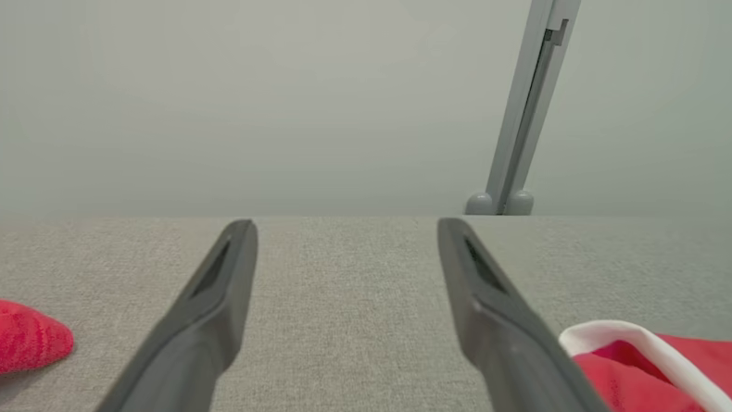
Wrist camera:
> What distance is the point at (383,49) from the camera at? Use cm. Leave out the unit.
59.0
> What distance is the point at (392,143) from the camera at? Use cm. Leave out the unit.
65.9
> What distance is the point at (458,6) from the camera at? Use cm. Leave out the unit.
57.5
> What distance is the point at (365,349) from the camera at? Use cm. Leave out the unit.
25.9
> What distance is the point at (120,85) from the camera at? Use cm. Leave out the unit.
57.0
